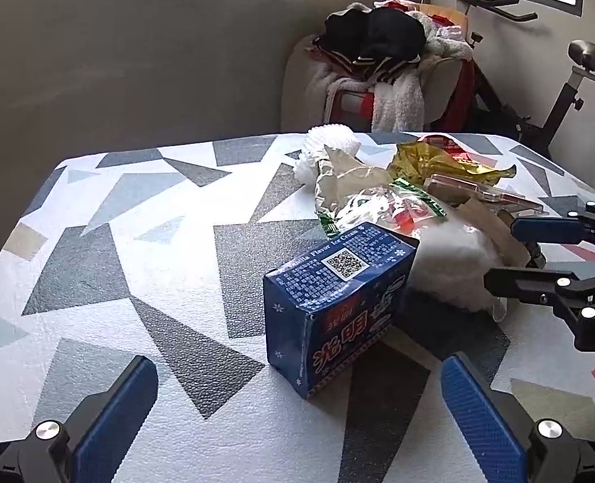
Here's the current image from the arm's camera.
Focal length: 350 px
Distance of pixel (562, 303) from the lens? Close to 13.2 cm.
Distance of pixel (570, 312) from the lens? Close to 12.4 cm.
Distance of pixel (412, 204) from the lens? Close to 25.8 cm.
